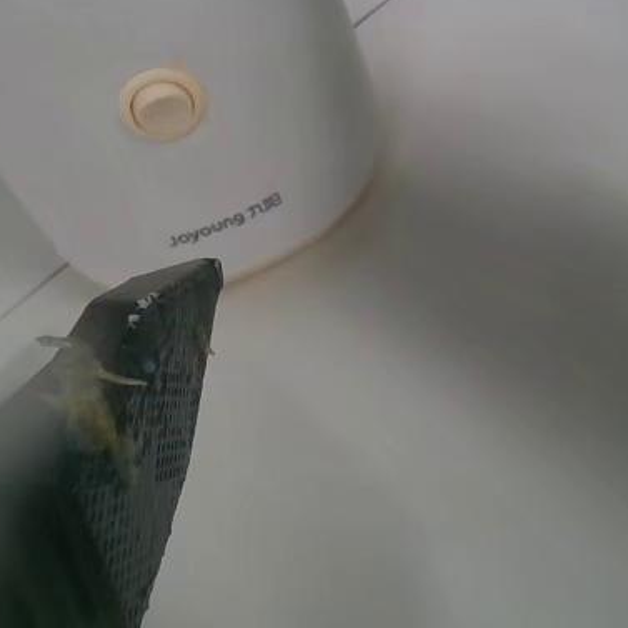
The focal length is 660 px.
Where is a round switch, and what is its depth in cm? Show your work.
Pixel: (160, 99)
Edge pixels: (122, 104), (204, 104)
Size in the image = 204 - 122 = 82 px
Real size ≈ 2.2 cm
Distance from the camera = focal length × real size / size in the image = 660 × 2.2 / 82 = 17.7 cm
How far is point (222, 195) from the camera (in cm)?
20.8
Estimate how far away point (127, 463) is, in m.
0.064
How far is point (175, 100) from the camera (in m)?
0.181
